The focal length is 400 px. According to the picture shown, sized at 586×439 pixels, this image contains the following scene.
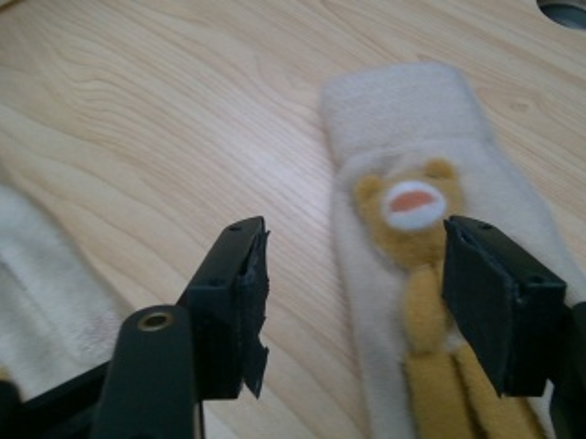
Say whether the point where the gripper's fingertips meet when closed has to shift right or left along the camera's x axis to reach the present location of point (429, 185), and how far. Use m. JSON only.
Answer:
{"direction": "right", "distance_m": 0.036}

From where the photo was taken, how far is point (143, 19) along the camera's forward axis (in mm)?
257

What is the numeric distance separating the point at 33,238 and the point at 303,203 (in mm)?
120

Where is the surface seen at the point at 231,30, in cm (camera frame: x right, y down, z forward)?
(-3.7, -11.6, 24.6)

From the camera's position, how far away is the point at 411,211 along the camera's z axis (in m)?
0.147

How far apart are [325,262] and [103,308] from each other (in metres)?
0.094

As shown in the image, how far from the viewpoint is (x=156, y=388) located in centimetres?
5.3

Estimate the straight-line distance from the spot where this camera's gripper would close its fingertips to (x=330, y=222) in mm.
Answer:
70

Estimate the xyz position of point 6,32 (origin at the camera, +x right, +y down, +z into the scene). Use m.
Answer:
(-0.179, -0.118, 0.262)

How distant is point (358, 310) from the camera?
6.12 inches

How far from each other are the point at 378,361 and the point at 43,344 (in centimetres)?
13.0

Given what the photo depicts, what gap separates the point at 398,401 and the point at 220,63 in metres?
0.198

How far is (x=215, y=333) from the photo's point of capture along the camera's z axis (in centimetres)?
7.2

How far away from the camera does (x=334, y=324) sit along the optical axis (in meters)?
0.160

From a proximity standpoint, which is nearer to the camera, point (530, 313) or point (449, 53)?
point (530, 313)

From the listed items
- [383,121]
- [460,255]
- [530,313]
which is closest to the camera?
[530,313]

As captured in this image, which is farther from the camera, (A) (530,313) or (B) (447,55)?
(B) (447,55)

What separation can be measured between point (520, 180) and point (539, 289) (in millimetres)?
130

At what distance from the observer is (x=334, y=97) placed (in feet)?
0.626

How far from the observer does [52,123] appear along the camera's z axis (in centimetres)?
22.2

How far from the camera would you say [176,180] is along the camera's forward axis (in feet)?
0.652

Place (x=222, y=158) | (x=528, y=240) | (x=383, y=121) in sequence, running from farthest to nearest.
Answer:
(x=222, y=158) > (x=383, y=121) > (x=528, y=240)

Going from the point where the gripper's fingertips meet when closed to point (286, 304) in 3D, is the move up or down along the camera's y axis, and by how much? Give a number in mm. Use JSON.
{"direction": "down", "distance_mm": 29}

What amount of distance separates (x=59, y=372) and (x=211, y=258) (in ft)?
0.381

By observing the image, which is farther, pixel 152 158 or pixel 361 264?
pixel 152 158

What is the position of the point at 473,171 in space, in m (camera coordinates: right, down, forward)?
(0.079, -0.021, 0.169)

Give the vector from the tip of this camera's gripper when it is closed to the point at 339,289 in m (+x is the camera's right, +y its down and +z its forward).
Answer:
(0.003, 0.023, 0.055)
